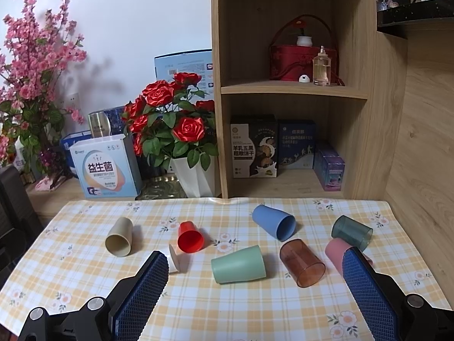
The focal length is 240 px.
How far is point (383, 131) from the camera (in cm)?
62.6
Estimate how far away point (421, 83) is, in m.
0.470
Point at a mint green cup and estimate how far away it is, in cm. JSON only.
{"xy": [245, 264], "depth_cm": 46.0}
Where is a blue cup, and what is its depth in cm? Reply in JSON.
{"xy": [279, 224], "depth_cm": 62.3}
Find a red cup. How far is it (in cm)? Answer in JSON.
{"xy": [189, 238], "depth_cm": 57.4}
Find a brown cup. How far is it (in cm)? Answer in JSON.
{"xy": [305, 267], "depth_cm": 44.1}
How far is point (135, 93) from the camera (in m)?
0.909
